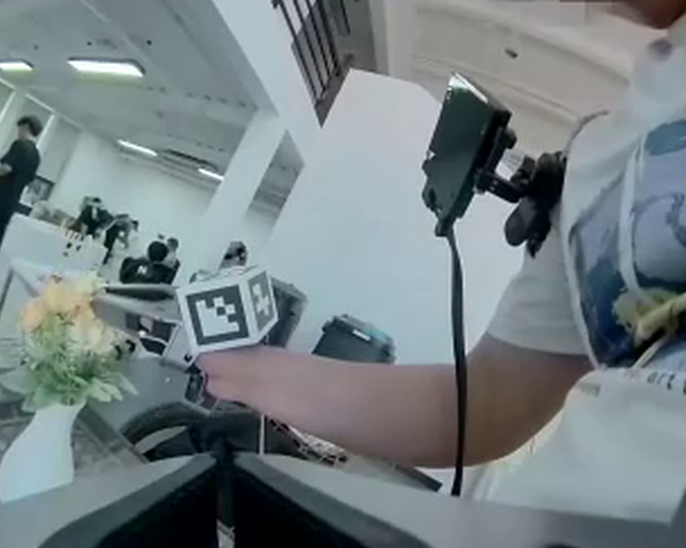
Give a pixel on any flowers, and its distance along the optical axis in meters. (66,343), 0.28 metres
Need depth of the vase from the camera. ~0.27 metres
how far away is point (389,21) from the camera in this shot ~4.31 metres
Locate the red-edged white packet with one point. can't see any red-edged white packet
